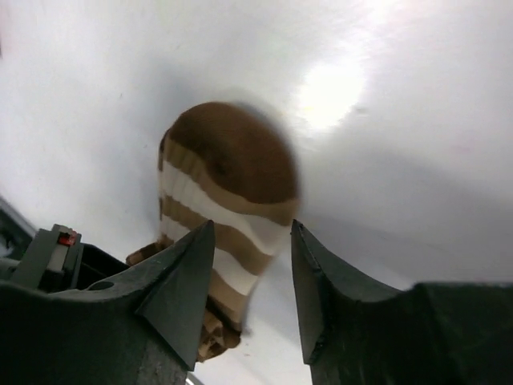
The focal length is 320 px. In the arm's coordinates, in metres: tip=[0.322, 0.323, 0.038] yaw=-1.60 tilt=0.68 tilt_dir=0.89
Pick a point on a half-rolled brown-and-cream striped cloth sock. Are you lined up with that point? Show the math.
Half-rolled brown-and-cream striped cloth sock: at (228, 172)
Where the gripper would land if it went straight down: (267, 217)
Gap right in the image ≈ -0.019 m
Gap up in the image ≈ 0.021 m
Image right, in the arm's axes = (cos(yaw), sin(yaw)) = (cos(-1.60), sin(-1.60)) = (-0.029, -1.000)
Image up, in the arm's axes = (-sin(yaw), cos(yaw)) = (1.000, -0.029)
Move = gap right * image right + gap up * image up = -0.019 * (-0.029, -1.000) + 0.021 * (1.000, -0.029) = (0.022, 0.018) m
Target = tip + move = (0.322, 0.323) + (0.022, 0.018) = (0.344, 0.341) m
Distance to move = sqrt(0.022^2 + 0.018^2) = 0.028 m
Lined up (within 0.02 m)? 0.028 >= 0.02, so no
